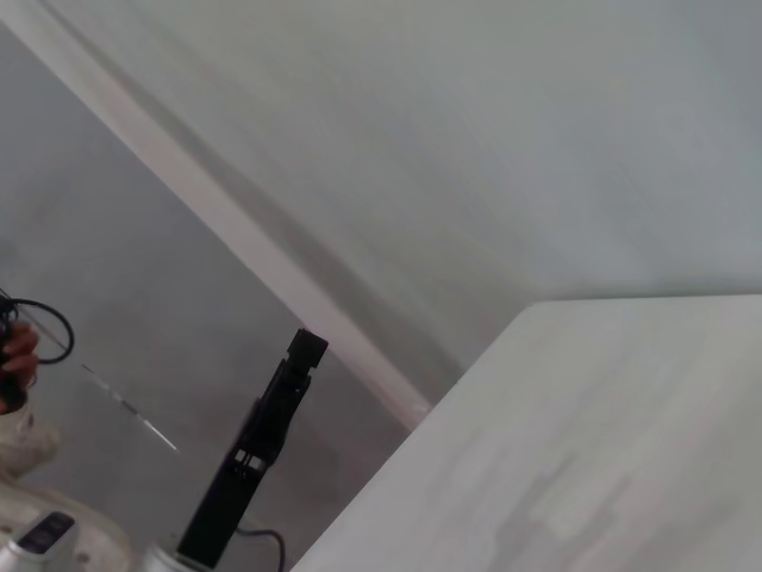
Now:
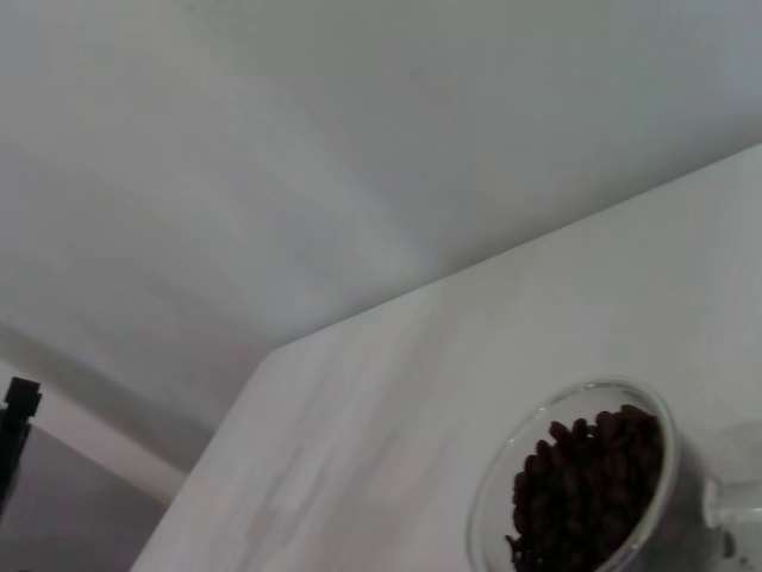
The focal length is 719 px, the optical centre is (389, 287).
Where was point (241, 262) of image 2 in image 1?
[534, 198]
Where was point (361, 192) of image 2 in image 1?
[743, 154]
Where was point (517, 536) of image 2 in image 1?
out of view
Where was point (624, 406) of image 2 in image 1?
out of view
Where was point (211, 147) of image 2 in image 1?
[548, 62]
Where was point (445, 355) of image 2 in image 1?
out of view
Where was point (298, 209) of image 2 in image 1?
[637, 156]
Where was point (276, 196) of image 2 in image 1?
[614, 135]
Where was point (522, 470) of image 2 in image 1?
out of view
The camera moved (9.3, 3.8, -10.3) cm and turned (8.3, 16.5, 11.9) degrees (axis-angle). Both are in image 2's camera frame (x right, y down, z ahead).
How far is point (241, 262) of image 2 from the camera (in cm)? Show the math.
Match in image 1: (534, 198)
Lens distortion: small
Without the rotation = (534, 198) rotated by (-8.3, -16.5, -11.9) degrees = (315, 297)
Shift in x = 315 - 241 = 74 px
Pixels from centre = 315 - 389 = -74 px
Depth = (focal length * move right - pixels from centre * move ahead) / shift = (719 * 9.3 - (-74) * (-10.3)) / 74 = (6686.7 - 762.2) / 74 = 5924.5 / 74 = 80.1 cm
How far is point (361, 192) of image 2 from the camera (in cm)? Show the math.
Match in image 1: (743, 154)
Lens distortion: small
Without the rotation = (743, 154) rotated by (-8.3, -16.5, -11.9) degrees = (488, 224)
Shift in x = 488 - 361 = 127 px
Pixels from centre = 488 - 389 = 99 px
Depth = (focal length * move right - pixels from centre * move ahead) / shift = (719 * 9.3 - 99 * (-10.3)) / 127 = (6686.7 - (-1019.7)) / 127 = 7706.4 / 127 = 60.7 cm
